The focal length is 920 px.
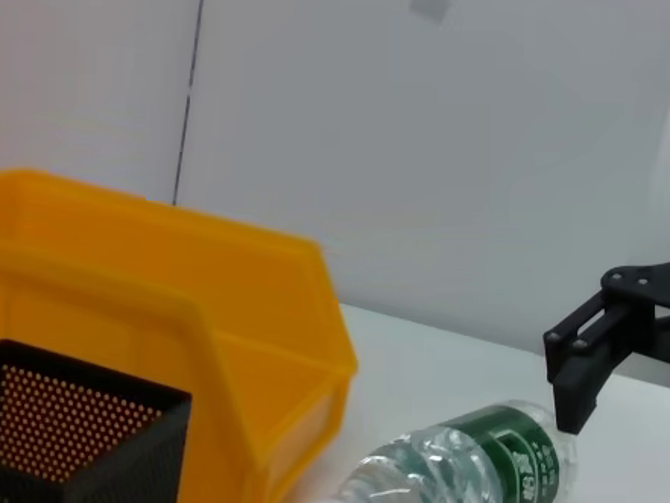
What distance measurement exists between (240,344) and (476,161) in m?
0.35

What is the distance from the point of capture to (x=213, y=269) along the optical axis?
48.5cm

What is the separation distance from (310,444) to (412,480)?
0.07 meters

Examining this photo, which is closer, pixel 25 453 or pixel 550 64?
pixel 25 453

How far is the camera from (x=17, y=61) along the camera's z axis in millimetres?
587

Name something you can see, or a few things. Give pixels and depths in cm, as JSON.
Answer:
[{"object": "bottle", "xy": [441, 484], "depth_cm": 38.9}]

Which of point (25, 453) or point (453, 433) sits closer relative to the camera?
point (25, 453)

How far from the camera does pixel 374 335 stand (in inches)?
28.85

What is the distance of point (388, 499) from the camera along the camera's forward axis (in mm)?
377

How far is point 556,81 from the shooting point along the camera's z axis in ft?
2.45

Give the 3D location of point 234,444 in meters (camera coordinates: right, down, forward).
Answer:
(-0.038, 0.073, 0.349)

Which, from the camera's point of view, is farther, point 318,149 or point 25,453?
point 318,149

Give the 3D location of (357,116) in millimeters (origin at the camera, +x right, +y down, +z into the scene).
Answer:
(19, -115, 790)

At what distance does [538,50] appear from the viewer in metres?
0.74

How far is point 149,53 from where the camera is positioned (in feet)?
2.45

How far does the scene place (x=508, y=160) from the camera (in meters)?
0.76

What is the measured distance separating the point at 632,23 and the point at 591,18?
31 millimetres

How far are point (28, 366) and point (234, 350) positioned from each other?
7.26 inches
